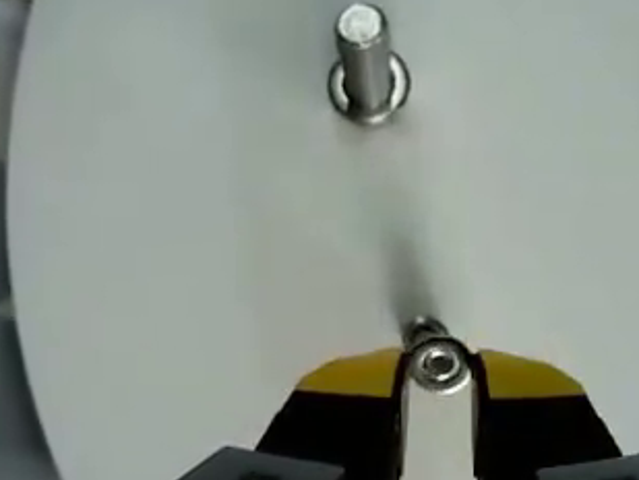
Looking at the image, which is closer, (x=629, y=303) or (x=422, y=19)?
(x=629, y=303)

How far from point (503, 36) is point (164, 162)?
18.1cm

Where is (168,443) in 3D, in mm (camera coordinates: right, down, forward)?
(-81, 104, 197)

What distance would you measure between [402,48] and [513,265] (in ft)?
0.38

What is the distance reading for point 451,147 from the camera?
0.18 metres

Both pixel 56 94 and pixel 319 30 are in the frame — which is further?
pixel 56 94

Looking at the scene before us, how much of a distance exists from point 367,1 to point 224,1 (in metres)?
0.08

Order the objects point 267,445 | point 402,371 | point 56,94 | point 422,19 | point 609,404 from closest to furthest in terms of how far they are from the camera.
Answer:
point 267,445 → point 402,371 → point 609,404 → point 422,19 → point 56,94

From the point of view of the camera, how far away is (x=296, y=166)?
196 mm

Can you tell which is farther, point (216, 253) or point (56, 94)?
point (56, 94)

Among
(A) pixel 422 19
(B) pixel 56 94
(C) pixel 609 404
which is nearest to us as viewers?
(C) pixel 609 404

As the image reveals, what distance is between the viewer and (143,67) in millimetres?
218

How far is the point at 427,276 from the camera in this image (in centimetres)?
18.3

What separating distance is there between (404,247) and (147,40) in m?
0.18

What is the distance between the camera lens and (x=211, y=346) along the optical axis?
19.7cm

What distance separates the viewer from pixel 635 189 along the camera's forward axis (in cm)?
16.8

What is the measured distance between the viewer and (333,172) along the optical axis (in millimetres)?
193

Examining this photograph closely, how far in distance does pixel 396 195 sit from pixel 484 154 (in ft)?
0.14

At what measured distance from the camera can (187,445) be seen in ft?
0.64

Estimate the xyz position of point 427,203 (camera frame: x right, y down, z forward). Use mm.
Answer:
(46, -15, 185)

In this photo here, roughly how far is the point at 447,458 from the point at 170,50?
0.24 meters

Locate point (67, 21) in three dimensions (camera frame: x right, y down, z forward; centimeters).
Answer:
(-18.1, -13.2, 23.6)

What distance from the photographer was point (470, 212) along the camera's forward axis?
0.596 ft
